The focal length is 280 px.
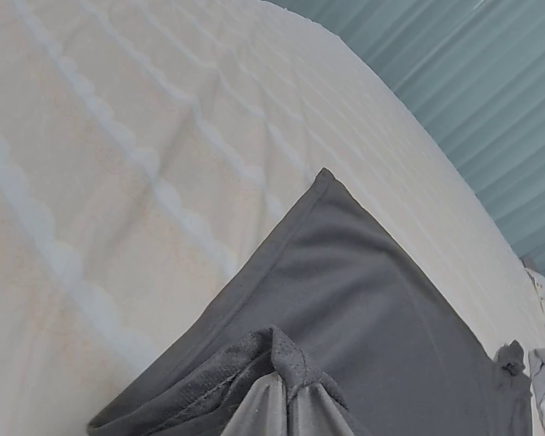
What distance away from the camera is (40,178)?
129 millimetres

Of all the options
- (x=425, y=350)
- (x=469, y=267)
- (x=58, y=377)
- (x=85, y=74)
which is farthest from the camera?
(x=469, y=267)

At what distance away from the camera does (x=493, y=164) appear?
1.27 m

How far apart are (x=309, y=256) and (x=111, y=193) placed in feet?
0.48

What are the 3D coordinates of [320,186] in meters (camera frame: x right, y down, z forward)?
(0.048, -0.032, 0.277)

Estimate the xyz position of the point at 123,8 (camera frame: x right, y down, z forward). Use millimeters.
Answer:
(-177, -249, 269)

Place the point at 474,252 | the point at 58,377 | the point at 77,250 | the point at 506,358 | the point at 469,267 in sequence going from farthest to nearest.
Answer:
1. the point at 474,252
2. the point at 469,267
3. the point at 506,358
4. the point at 77,250
5. the point at 58,377

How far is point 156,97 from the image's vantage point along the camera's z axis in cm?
21.8

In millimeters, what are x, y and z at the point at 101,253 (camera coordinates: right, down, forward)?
(-88, 17, 131)

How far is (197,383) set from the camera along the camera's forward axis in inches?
4.14

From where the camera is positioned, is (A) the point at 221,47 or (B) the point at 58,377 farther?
(A) the point at 221,47

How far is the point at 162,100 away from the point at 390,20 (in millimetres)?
1571

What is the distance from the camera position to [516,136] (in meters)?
1.15

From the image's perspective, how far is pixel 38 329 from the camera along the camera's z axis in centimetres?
9.6

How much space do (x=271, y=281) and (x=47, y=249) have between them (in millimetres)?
130

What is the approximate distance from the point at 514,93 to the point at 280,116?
1512 millimetres

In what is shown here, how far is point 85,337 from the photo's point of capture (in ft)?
0.35

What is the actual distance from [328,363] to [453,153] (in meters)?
1.60

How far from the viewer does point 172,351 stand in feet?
0.41

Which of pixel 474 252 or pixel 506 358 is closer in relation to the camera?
pixel 506 358

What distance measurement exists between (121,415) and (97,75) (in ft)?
0.76

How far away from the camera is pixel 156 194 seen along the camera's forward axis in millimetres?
171

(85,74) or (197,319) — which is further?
(85,74)
